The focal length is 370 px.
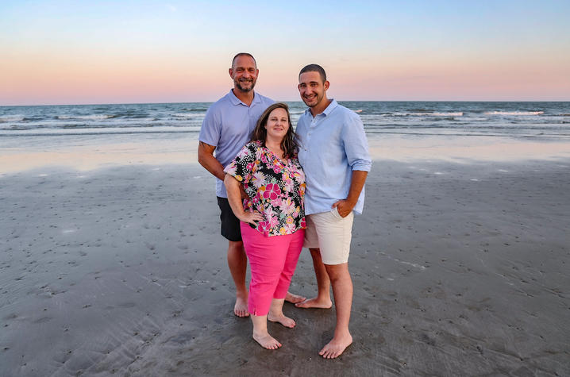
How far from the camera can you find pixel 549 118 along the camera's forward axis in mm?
29219

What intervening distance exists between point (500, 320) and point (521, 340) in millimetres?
267

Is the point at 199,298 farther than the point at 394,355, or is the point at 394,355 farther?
the point at 199,298

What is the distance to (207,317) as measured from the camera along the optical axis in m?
3.26

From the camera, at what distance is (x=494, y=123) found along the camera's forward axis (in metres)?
25.0

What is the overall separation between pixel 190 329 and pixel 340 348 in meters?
1.24

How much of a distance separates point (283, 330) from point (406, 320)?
106 cm

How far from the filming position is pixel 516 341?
2830 mm

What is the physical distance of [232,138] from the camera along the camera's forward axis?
314 cm

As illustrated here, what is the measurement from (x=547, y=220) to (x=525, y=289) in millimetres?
2455

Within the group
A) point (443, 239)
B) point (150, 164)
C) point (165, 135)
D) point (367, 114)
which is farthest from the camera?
point (367, 114)

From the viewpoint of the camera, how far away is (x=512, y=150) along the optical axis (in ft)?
40.3

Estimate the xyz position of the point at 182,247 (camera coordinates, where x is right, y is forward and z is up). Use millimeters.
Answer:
(-1304, 4691, -751)

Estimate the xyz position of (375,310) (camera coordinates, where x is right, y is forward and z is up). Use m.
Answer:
(0.82, 3.33, -1.11)

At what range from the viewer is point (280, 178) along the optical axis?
8.78 ft

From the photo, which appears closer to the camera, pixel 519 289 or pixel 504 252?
pixel 519 289

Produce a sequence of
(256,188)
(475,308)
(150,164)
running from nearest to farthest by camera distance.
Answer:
(256,188) < (475,308) < (150,164)

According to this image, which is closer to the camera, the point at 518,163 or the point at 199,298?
the point at 199,298

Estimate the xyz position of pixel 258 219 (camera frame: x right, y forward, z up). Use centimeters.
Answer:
(-20, 270, -23)

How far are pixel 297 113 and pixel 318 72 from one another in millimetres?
31280

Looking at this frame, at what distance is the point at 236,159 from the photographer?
2676mm

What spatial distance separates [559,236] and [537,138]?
1356 centimetres

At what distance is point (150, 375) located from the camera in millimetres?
2537
